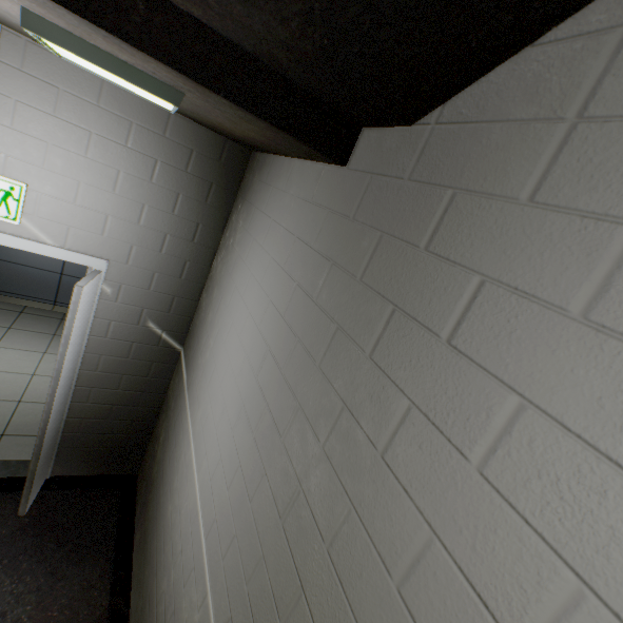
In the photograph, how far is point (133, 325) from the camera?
9.49 ft

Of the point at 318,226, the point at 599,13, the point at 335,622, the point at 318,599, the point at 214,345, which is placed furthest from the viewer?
the point at 214,345

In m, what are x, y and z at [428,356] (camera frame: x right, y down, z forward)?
(0.28, 0.11, 0.79)

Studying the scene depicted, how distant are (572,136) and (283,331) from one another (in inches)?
44.8

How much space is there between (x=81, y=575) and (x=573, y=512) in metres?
3.46

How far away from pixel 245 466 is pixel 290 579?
1.69 ft

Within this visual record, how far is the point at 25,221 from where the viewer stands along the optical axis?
2.32m

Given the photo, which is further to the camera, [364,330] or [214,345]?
[214,345]

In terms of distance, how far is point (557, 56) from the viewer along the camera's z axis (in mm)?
679

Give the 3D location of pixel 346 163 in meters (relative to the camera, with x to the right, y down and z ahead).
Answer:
(0.14, -0.59, 1.32)

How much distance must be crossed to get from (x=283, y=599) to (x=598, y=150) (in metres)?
1.40

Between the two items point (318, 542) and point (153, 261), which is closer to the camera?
point (318, 542)

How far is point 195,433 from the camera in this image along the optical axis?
2.21 meters

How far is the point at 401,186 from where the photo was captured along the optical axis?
1015 mm

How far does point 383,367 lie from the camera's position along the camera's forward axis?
2.99 feet

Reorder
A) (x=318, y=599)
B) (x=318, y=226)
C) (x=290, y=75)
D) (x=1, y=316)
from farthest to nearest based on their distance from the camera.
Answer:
(x=1, y=316)
(x=318, y=226)
(x=290, y=75)
(x=318, y=599)

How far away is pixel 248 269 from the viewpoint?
2071 mm

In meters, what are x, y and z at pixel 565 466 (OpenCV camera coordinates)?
(0.40, 0.24, 0.52)

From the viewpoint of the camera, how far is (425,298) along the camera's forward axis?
2.75 ft

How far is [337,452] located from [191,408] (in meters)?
1.73

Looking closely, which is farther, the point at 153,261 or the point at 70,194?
the point at 153,261

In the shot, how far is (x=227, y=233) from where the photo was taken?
108 inches

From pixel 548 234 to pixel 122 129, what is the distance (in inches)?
104
